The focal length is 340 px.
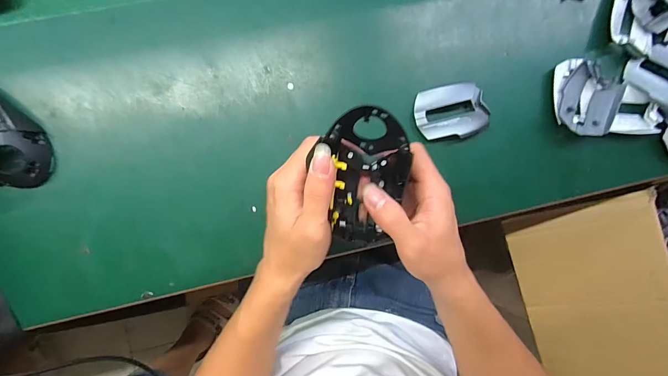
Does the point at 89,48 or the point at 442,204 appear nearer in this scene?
the point at 442,204

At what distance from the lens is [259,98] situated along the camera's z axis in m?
0.359

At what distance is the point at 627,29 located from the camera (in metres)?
0.391

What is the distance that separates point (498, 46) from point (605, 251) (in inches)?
12.28

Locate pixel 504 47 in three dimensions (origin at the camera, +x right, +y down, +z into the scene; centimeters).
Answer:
(19.0, -15.7, 38.1)

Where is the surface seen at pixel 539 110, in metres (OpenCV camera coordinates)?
(0.233, -0.087, 0.386)

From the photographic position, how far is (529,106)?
15.17 inches

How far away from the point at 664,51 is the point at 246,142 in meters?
0.479

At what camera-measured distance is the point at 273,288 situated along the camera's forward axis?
0.285 meters

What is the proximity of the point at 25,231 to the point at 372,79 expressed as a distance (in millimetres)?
383

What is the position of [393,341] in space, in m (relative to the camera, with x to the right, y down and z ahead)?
(0.072, 0.186, 0.414)

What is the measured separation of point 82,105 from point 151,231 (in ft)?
0.467

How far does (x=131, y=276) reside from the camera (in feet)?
1.154

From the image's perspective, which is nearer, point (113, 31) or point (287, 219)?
point (287, 219)

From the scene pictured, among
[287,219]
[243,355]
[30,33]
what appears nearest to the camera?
[287,219]

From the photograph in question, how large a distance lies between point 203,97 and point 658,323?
62.3cm

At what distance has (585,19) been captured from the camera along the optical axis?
1.285 ft

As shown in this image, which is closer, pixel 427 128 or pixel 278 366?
pixel 427 128

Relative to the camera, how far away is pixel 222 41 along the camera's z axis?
0.355m

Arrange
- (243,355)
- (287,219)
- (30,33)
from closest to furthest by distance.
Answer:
1. (287,219)
2. (243,355)
3. (30,33)

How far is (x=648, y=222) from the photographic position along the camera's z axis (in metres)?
0.429

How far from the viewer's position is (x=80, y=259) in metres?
0.345

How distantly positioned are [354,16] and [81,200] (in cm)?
33.8
